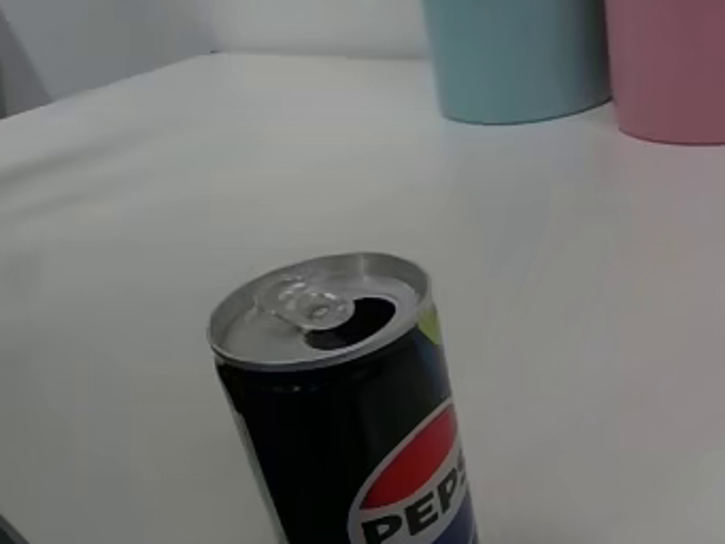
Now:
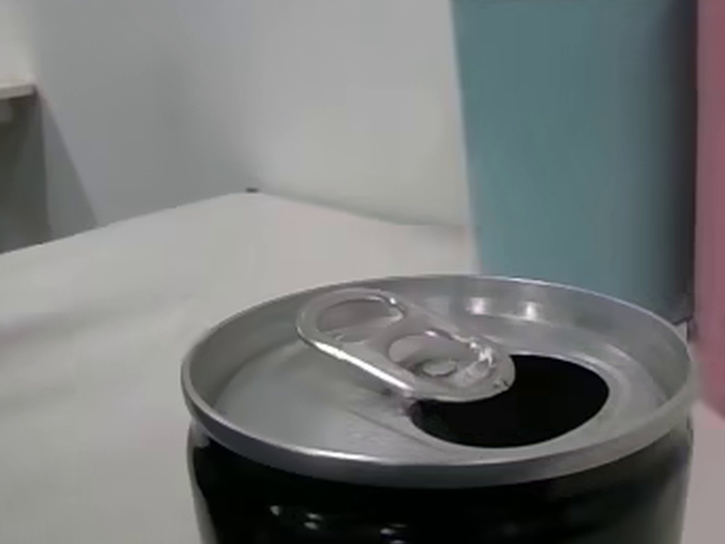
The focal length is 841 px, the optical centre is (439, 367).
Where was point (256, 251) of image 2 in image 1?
[233, 90]
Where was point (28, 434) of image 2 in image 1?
[80, 217]
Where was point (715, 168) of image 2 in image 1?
out of view
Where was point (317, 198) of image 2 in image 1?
[279, 48]
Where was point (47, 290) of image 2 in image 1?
[52, 136]
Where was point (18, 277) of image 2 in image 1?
[20, 132]
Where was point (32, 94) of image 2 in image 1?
out of view
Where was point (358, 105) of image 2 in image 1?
out of view
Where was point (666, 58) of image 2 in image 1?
out of view
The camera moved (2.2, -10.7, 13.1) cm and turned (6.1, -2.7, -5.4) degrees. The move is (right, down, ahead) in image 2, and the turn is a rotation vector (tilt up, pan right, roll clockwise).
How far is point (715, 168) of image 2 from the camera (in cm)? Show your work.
In image 1: out of view, so can't triangulate
Depth by eye ≈ 40.0 cm
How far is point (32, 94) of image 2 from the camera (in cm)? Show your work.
In image 1: out of view, so can't triangulate
Depth by eye ≈ 155.0 cm
